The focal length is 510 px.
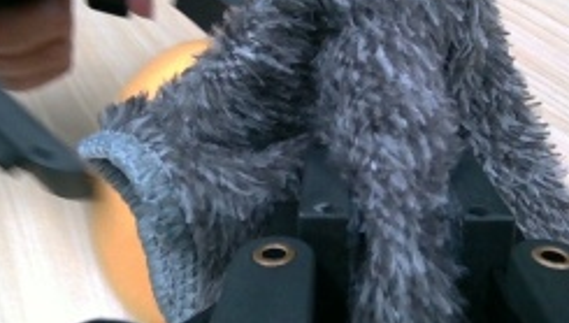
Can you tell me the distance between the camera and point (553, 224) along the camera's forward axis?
0.103 m

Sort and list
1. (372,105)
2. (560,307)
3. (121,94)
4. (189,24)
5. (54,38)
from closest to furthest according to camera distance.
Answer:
1. (560,307)
2. (372,105)
3. (54,38)
4. (121,94)
5. (189,24)

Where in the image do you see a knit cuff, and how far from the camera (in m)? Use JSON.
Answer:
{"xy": [131, 173], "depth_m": 0.102}

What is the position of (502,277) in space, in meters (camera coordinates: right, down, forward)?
(0.033, 0.017, 0.074)

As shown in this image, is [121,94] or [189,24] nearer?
[121,94]

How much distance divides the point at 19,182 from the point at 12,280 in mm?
62

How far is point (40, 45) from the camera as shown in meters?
0.217

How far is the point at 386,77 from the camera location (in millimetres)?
85

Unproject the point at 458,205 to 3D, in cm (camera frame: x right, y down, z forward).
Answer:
(2.8, 0.7, 7.8)

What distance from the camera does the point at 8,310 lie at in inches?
9.05

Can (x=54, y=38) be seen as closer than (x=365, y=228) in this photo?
No

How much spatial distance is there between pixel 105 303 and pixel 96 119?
0.126 meters

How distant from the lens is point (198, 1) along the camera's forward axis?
183 millimetres

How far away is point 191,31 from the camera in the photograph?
0.364m

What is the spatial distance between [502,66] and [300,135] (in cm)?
4.4

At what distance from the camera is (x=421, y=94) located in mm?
84

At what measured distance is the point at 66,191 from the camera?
0.143 m

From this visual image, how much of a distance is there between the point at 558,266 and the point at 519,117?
43 millimetres
